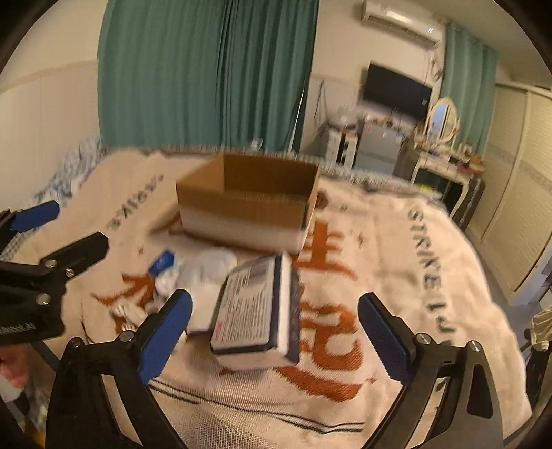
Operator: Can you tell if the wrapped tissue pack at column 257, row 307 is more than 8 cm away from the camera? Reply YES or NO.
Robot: YES
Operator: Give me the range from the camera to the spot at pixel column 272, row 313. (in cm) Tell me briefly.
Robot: The depth is 17.9 cm.
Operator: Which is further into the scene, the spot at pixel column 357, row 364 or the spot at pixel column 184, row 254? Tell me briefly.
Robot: Probably the spot at pixel column 184, row 254.
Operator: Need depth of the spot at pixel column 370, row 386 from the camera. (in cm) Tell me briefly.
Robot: I'd say 18.4 cm.
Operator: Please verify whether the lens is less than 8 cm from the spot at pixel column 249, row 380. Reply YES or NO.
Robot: NO
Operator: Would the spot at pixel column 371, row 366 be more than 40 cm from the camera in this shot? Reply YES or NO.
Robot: NO
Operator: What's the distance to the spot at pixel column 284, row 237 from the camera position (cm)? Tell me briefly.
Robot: That's 32.0 cm.
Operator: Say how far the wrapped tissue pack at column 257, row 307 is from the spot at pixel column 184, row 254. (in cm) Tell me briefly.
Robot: That's roughly 21.7 cm.
